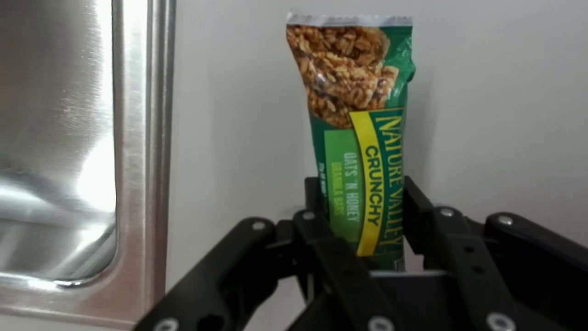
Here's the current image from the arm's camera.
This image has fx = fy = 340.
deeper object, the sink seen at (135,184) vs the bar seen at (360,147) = the sink
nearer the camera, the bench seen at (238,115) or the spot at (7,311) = the bench seen at (238,115)
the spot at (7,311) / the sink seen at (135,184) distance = 156 millimetres
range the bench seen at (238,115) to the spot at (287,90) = 35 millimetres
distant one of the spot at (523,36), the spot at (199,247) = the spot at (199,247)
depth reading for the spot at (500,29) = 194 millimetres
